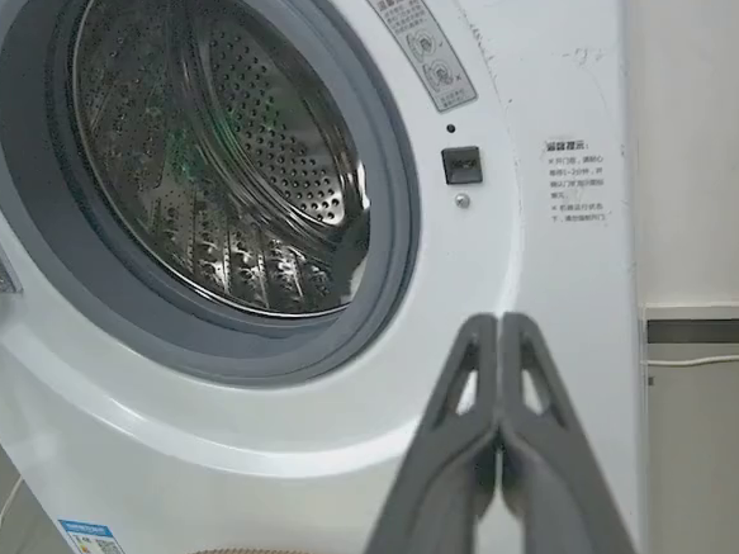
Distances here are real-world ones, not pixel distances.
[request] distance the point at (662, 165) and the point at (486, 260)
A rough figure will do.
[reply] 551 millimetres
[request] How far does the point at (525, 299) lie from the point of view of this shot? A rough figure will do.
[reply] That's 366 millimetres.
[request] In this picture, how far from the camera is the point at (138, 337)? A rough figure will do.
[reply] Roughly 549 millimetres.
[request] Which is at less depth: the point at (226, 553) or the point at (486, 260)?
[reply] That's the point at (486, 260).
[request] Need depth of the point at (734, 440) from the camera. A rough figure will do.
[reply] About 710 millimetres from the camera.
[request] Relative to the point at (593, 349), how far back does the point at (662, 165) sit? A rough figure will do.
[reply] 439 millimetres.
